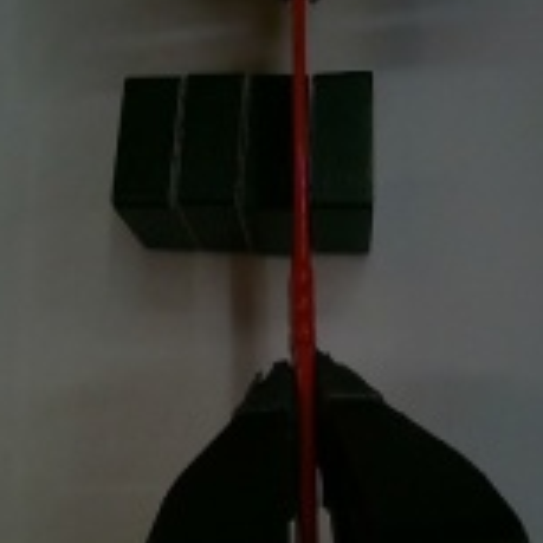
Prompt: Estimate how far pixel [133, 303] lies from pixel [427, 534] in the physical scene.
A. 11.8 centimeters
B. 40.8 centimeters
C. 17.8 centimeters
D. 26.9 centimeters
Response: C. 17.8 centimeters

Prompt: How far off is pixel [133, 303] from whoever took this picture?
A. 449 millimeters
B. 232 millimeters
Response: B. 232 millimeters

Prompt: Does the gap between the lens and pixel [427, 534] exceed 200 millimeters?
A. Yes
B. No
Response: B. No

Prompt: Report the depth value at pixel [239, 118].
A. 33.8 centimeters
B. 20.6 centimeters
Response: B. 20.6 centimeters

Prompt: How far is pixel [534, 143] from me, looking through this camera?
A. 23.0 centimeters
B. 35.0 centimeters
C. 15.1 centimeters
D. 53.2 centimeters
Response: A. 23.0 centimeters

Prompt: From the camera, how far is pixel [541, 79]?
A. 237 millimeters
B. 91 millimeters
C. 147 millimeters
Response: A. 237 millimeters

